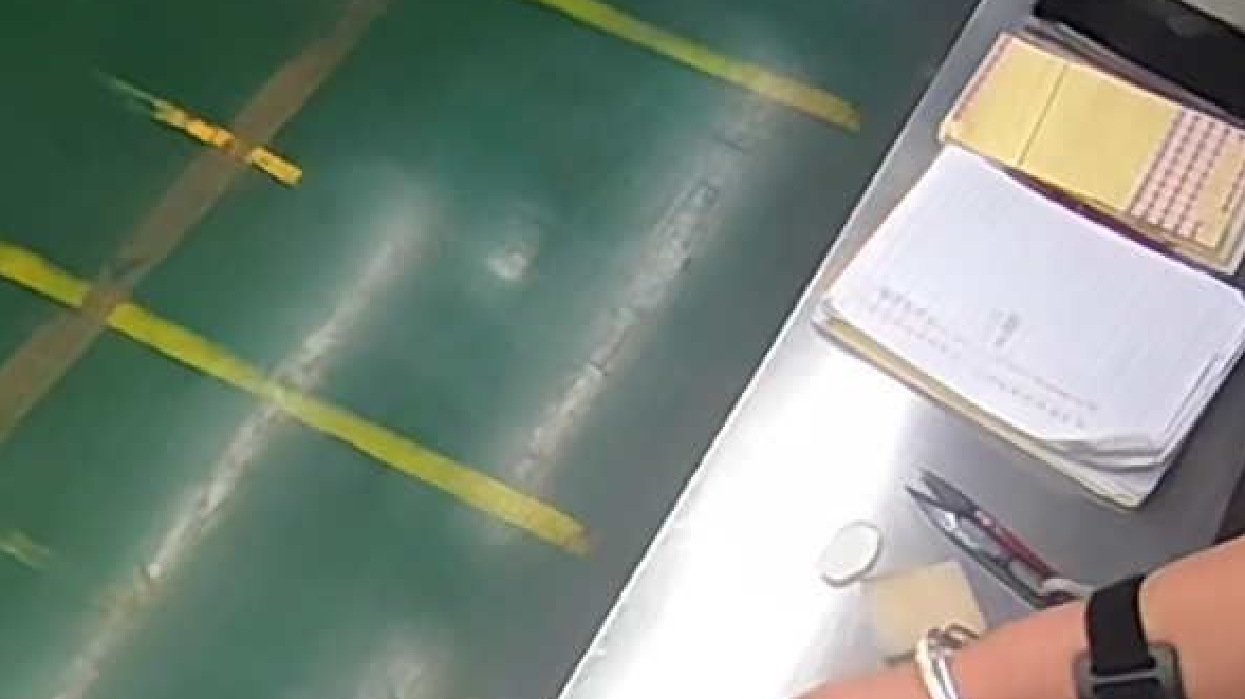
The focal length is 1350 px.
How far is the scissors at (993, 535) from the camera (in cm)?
71.1
